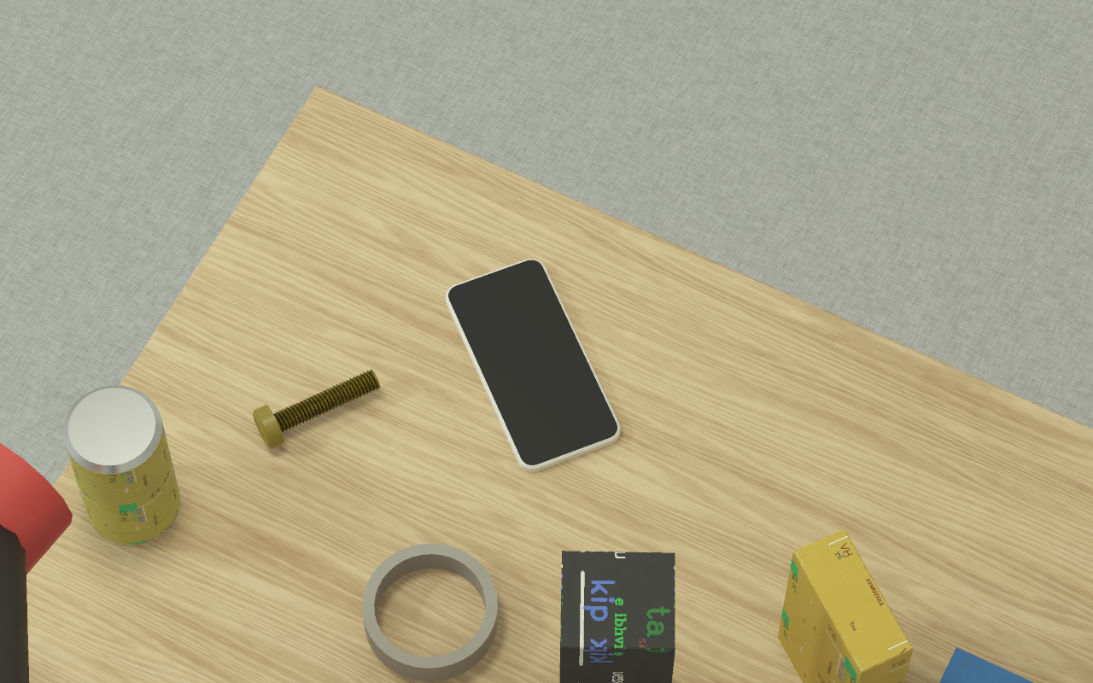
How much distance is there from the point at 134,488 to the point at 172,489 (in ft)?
0.192

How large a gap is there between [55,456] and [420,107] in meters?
0.573

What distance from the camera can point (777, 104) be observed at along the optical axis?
337.3 cm

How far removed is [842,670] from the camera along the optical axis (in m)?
1.941

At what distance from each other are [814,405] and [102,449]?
51.0 cm

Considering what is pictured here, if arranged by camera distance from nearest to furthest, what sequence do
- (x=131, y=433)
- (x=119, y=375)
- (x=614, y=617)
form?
1. (x=614, y=617)
2. (x=131, y=433)
3. (x=119, y=375)

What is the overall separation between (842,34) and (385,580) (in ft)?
4.958

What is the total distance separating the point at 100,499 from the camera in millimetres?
2033

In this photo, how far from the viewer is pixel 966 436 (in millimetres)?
2140

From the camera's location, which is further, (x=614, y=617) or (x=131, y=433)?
(x=131, y=433)

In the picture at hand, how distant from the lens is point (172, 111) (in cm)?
336.7

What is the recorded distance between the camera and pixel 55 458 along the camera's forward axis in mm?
3162

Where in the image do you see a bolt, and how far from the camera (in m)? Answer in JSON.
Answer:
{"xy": [311, 407], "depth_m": 2.127}

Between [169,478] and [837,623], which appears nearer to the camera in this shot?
[837,623]

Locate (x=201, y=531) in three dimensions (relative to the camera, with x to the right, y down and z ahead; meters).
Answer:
(-0.241, 0.133, 2.103)

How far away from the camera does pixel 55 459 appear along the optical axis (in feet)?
10.372

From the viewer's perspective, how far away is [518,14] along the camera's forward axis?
3430 millimetres

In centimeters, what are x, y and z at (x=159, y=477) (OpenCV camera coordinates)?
(-26.1, 9.2, 203.4)
